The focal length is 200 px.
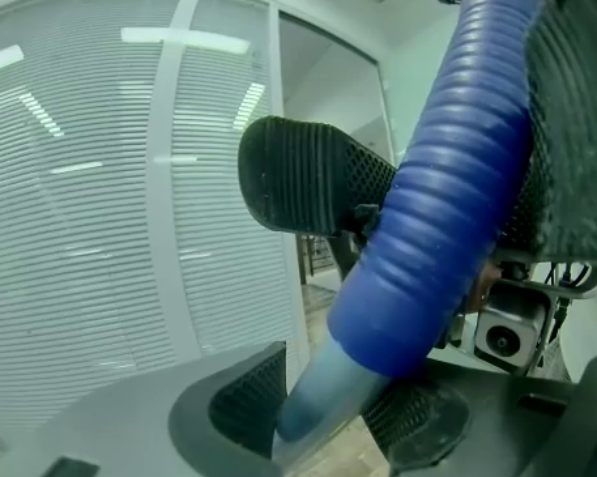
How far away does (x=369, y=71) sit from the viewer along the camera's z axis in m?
1.353

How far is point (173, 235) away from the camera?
0.635 m

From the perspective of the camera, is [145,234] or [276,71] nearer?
[145,234]

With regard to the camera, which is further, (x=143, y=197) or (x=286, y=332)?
(x=286, y=332)

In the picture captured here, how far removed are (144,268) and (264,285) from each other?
45.7 centimetres

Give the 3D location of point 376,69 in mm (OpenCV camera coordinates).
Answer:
(631, -1447, 1299)

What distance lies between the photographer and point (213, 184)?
28.10 inches

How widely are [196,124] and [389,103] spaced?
4.655ft

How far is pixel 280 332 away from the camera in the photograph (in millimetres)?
842

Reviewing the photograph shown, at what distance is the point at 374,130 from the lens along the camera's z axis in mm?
2027

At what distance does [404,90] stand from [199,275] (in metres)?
1.762

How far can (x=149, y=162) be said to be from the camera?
591 mm

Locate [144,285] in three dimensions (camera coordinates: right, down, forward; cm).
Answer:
(-53.3, 15.7, 58.3)

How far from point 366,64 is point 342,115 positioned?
82.9cm

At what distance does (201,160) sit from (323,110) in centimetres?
235.8

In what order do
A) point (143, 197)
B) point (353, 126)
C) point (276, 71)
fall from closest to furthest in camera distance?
1. point (143, 197)
2. point (276, 71)
3. point (353, 126)

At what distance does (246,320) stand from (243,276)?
187mm

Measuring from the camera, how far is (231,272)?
0.747m

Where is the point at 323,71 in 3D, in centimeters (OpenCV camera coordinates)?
(29.3, -230.2, 222.5)

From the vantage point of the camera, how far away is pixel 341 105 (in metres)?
2.110

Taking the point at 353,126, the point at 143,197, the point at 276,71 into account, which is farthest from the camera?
the point at 353,126

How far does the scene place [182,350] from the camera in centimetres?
63.0

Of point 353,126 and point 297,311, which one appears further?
point 353,126
